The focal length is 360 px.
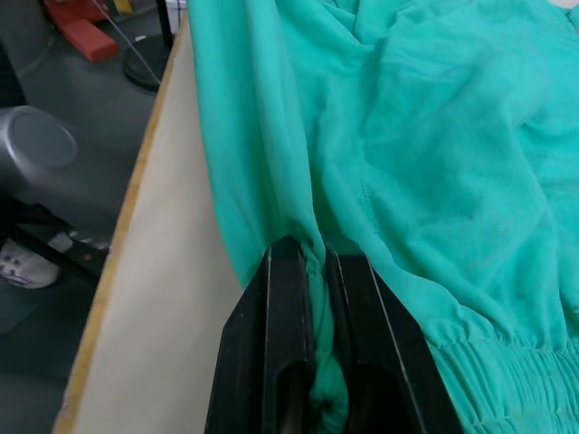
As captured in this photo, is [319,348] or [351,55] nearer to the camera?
[319,348]

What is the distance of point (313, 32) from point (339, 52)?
1.6 centimetres

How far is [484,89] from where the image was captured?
141 mm

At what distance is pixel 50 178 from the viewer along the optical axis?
348mm

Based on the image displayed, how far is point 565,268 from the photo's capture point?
0.401ft

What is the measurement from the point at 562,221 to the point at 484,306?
0.064m

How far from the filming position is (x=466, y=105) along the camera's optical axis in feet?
0.446

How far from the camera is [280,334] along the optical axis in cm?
5.9

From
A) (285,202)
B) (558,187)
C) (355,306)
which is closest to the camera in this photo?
(355,306)

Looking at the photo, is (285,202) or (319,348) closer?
(319,348)

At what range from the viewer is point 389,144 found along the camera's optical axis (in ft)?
0.438

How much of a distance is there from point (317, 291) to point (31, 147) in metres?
0.378

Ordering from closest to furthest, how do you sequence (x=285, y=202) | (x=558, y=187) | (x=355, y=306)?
(x=355, y=306) < (x=285, y=202) < (x=558, y=187)

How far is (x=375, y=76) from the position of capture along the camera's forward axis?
0.153 meters

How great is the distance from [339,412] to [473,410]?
4.0cm

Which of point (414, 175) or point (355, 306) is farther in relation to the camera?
point (414, 175)

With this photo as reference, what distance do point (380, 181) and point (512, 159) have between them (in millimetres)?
47

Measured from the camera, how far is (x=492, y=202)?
115 mm

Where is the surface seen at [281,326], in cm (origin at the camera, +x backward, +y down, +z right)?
(-6.0, 1.9, -0.1)

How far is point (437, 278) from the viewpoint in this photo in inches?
4.16

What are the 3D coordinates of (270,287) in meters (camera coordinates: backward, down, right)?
(-0.068, 0.014, -0.004)

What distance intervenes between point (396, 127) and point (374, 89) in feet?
0.074

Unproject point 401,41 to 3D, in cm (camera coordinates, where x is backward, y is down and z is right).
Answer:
(-16.9, -8.3, 5.3)
